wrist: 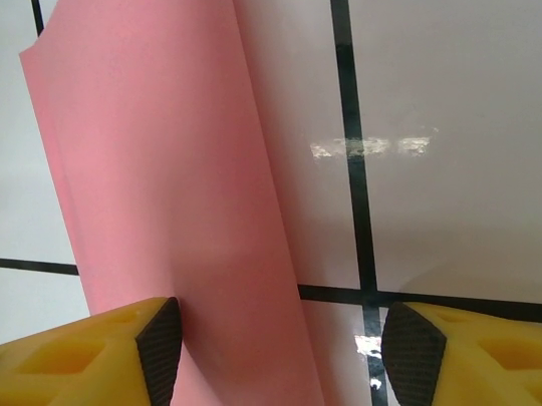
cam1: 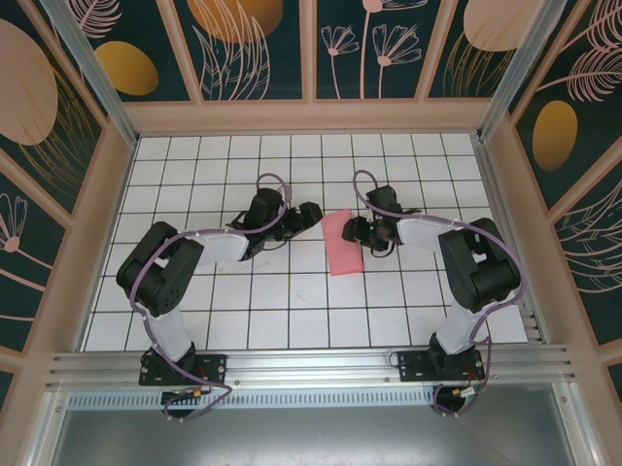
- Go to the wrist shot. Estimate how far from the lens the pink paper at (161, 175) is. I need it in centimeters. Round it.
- 9 centimetres
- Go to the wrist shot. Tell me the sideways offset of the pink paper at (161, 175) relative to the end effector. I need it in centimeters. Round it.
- Left: 3 centimetres
